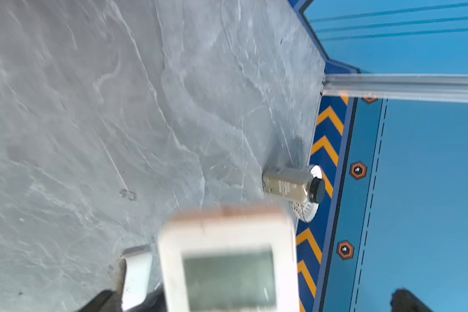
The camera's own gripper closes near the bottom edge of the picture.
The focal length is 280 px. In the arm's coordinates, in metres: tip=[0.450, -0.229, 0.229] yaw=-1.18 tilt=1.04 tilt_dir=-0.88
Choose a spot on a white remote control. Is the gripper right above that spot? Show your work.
White remote control: at (229, 256)
Where the gripper would land: (182, 274)
Gap right in the image ≈ 0.012 m
Gap up in the image ≈ 0.005 m
Image right, in the arm's axes = (cos(yaw), sin(yaw)) = (cos(-1.18), sin(-1.18)) = (0.381, -0.925)
Image up, in the arm's axes = (-sin(yaw), cos(yaw)) = (0.925, 0.381)
Move = gap right × image right + gap up × image up = 0.012 × (0.381, -0.925) + 0.005 × (0.925, 0.381) = (0.009, -0.009) m
Goal = tip + move = (0.450, -0.229) + (0.009, -0.009) = (0.459, -0.238) m
Distance to move = √(0.009² + (-0.009)²) = 0.013 m
Lined up (within 0.02 m)? 0.013 < 0.02, so yes
